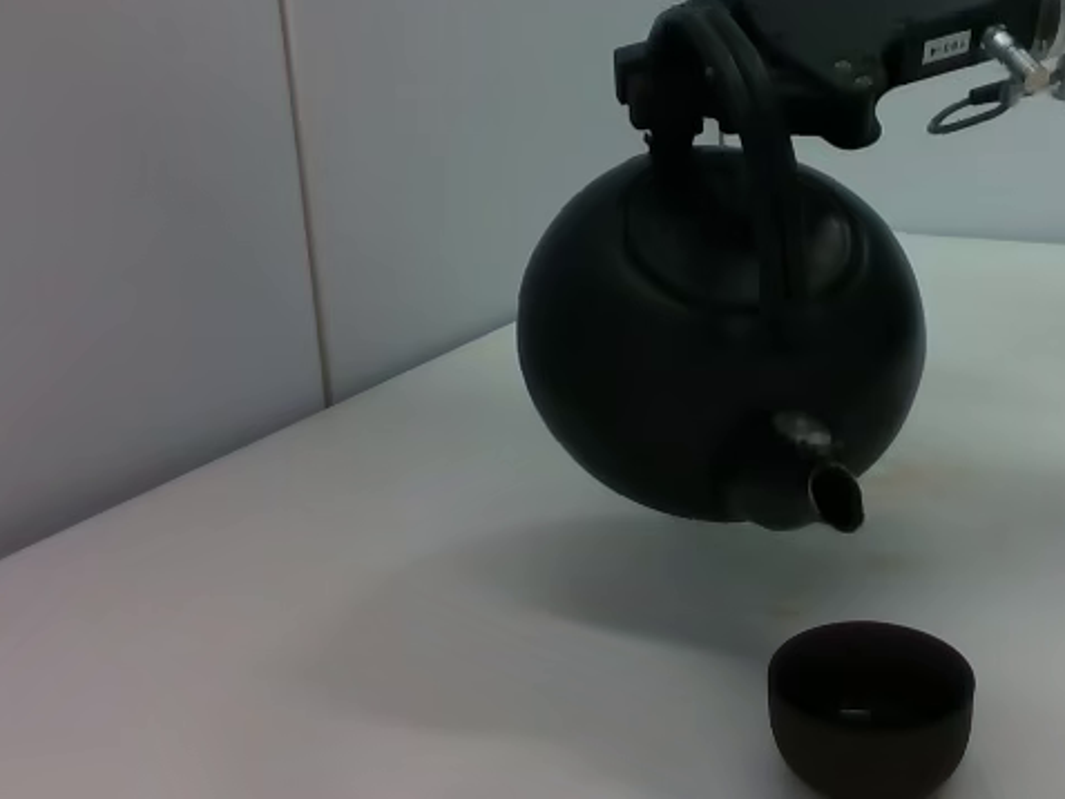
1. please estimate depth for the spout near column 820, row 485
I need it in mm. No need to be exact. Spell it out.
three hundred sixty-six millimetres
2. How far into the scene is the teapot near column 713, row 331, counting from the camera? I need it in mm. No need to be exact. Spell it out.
three hundred eighty-one millimetres
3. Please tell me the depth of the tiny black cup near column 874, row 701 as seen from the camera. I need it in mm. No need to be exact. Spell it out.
three hundred sixty-six millimetres
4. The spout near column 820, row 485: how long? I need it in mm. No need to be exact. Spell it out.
thirty-seven millimetres
